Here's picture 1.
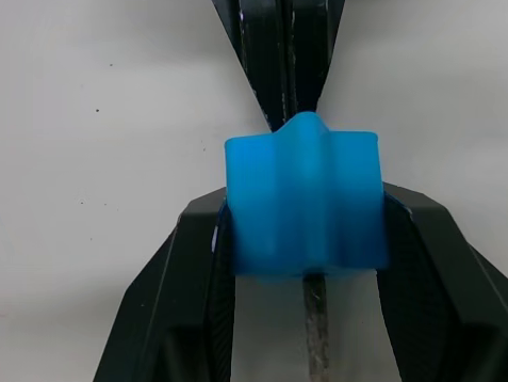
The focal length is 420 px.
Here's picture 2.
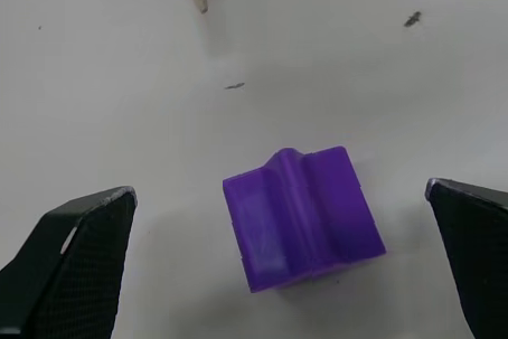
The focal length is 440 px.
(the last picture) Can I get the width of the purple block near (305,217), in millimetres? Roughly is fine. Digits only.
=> 30
